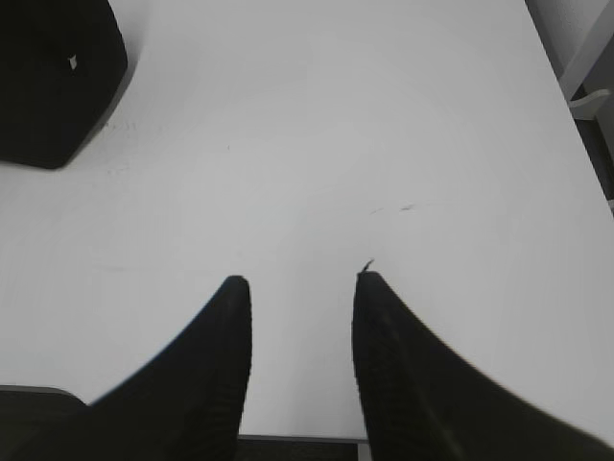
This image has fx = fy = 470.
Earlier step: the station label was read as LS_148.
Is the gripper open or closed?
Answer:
It is open.
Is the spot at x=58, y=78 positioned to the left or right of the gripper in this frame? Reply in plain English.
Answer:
Going by the photo, left.
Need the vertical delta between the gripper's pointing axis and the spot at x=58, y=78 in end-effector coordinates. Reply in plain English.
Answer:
Move 1.9 cm up.
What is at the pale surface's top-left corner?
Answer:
A black object
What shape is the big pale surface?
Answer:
It looks like a flat rectangle.
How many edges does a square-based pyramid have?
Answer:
A square-based pyramid has eight edges.
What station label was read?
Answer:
LS_148
